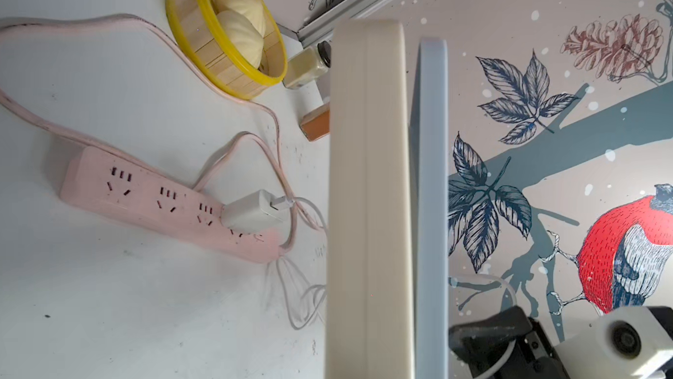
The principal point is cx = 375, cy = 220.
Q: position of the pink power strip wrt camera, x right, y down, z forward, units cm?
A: (-22.4, -2.5, 27.7)
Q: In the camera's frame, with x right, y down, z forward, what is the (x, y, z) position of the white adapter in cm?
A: (-13.1, -0.4, 36.1)
